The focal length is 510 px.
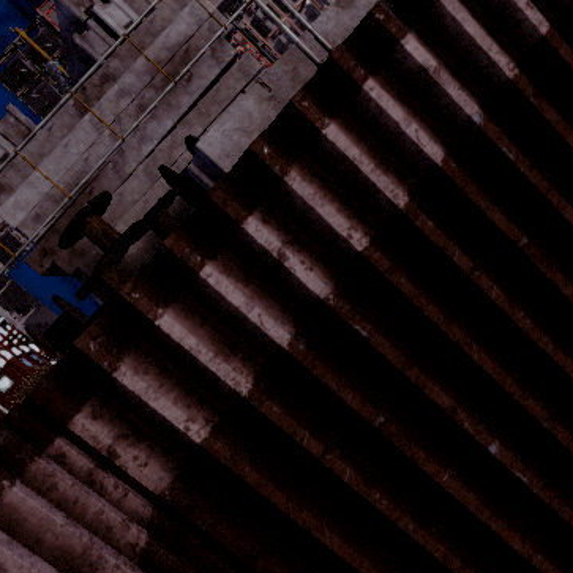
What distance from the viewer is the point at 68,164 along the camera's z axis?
22.0ft

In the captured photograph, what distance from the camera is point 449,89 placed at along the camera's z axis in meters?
4.40

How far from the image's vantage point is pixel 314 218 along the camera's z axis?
4.14 meters

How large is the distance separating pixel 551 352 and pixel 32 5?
74.5 m

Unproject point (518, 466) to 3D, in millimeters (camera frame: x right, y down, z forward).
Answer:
(2046, 1605, 4427)

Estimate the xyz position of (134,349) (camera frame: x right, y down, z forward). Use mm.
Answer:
(-1186, 502, 3865)

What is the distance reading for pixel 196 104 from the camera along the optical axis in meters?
7.22

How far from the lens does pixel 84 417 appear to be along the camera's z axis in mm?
3663

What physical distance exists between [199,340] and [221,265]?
0.61 meters

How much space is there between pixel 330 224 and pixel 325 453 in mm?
1859

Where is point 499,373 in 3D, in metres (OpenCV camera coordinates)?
(1.85, 0.77, 4.42)

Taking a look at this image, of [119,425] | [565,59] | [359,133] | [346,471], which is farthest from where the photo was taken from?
[565,59]

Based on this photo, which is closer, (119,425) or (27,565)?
(27,565)

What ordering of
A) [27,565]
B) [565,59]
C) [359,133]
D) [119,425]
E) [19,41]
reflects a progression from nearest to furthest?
[27,565] → [119,425] → [359,133] → [565,59] → [19,41]

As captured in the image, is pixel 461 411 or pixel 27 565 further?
pixel 461 411

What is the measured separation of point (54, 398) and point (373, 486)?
8.65 feet

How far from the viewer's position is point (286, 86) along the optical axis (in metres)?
4.77

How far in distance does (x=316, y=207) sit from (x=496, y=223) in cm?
160

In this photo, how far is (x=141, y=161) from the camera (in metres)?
6.88

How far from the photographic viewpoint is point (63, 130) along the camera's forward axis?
674 cm

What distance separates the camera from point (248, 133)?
15.0ft

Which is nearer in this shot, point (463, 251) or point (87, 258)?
point (463, 251)

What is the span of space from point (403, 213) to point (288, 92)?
1.58 m
